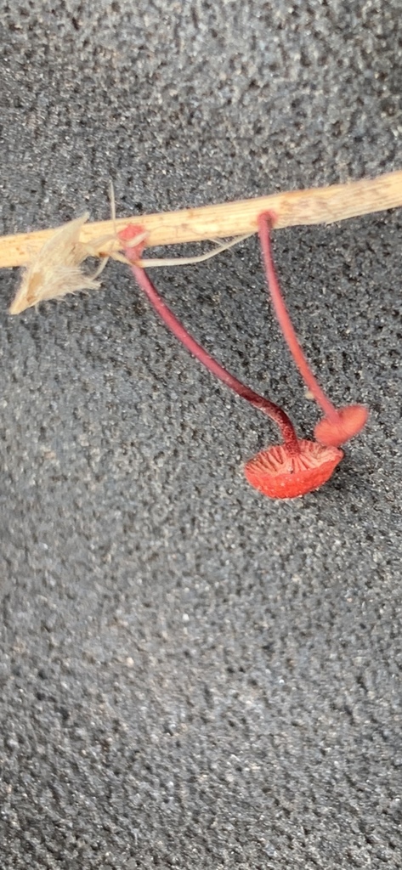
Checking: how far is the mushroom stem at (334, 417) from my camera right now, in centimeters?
8.7 cm
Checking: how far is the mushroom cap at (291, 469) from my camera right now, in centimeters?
9.6 cm
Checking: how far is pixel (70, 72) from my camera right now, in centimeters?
10.8 cm
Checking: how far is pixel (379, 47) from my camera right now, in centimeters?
10.2 cm
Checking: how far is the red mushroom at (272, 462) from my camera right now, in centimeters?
9.9 cm
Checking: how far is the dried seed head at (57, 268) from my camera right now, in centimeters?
9.6 cm
